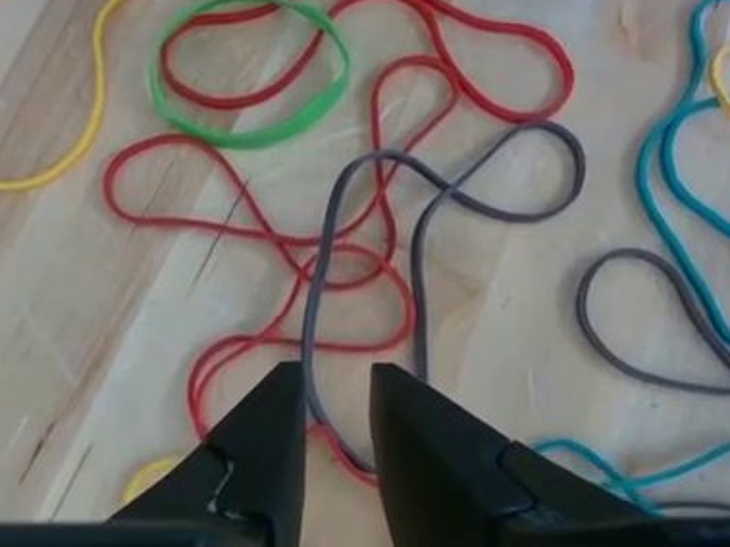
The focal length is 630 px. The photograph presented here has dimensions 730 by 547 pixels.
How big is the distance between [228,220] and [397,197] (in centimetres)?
5.1

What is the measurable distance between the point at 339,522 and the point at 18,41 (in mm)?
177

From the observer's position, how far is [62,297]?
0.170 meters

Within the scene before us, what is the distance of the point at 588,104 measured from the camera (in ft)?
0.682

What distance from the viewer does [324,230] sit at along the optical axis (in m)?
0.184

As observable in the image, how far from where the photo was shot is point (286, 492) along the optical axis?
0.213 ft

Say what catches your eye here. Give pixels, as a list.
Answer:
- grey band (453, 191)

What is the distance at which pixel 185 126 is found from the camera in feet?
0.615

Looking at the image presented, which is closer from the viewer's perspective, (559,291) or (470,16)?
(559,291)

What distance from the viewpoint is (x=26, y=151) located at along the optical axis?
18.1 cm

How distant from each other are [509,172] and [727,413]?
0.091 metres

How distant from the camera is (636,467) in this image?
0.582 feet

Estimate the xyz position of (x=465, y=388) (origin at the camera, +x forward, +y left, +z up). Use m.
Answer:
(0.178, -0.027, -0.032)

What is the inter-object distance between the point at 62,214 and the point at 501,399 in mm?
137

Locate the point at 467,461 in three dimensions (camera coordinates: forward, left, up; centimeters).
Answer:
(7.2, -1.1, -2.1)

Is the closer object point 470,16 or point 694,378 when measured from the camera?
point 694,378

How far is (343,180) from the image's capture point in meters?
0.175
